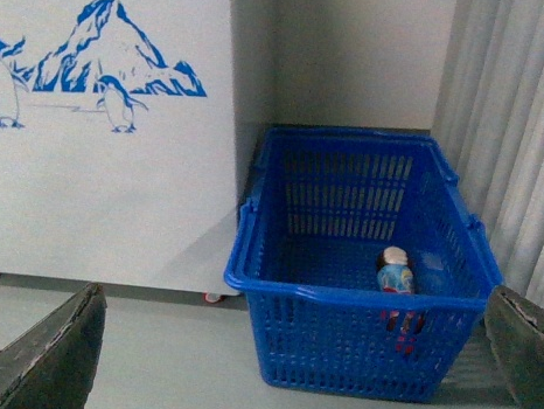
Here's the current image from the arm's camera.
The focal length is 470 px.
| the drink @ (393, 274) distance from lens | 79.6 cm |
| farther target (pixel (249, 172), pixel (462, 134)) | pixel (462, 134) |
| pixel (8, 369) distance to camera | 7.2 cm |
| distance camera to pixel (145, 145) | 65.7 cm |
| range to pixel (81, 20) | 56.5 cm |
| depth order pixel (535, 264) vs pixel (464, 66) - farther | pixel (464, 66) |
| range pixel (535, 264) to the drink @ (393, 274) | 21.2 cm |
